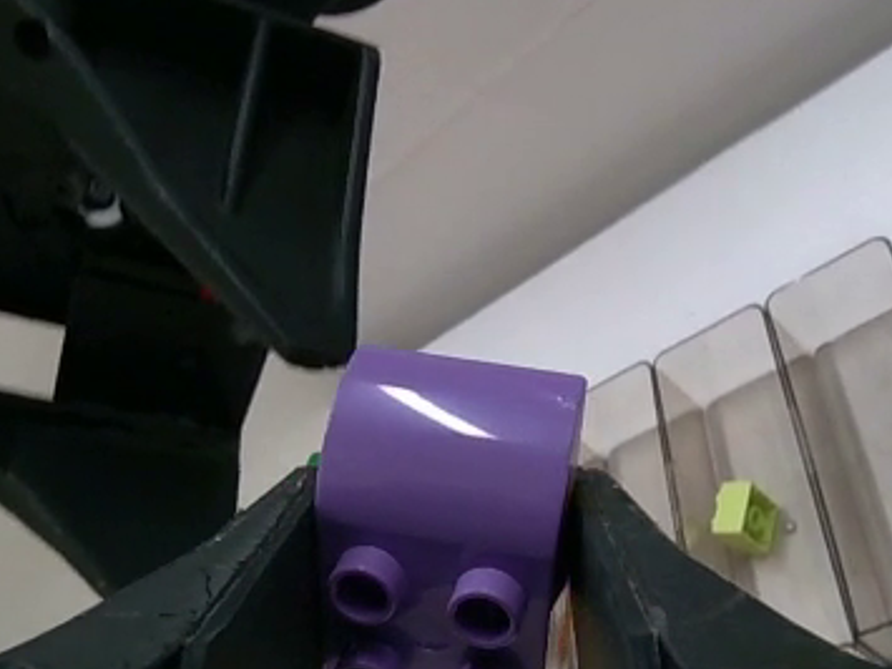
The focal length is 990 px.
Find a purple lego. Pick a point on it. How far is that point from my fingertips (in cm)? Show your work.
Where the fingertips would meet: pixel (445, 491), depth: about 14.9 cm
Purple lego: pixel (446, 456), depth: about 12.2 cm
Forward = object depth - fingertip depth = 12.2 - 14.9 = -2.7 cm
Right of the fingertips: about 0.1 cm
Down from the fingertips: about -0.7 cm
Distance = sqrt(forward^2 + right^2 + down^2) = sqrt((-2.7)^2 + 0.1^2 + (-0.7)^2) = 2.8 cm
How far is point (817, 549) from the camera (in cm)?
54.4
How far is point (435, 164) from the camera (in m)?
0.854
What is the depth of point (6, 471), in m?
0.231
